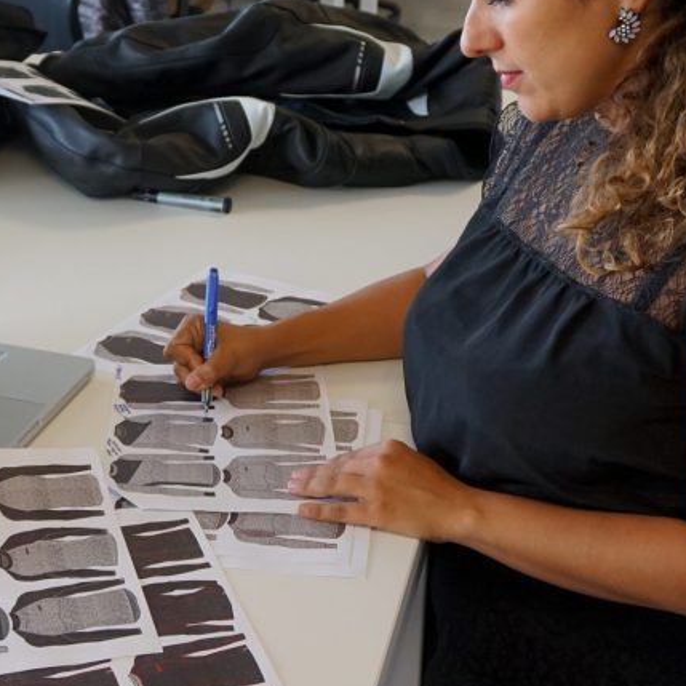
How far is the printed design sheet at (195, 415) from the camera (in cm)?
138.5
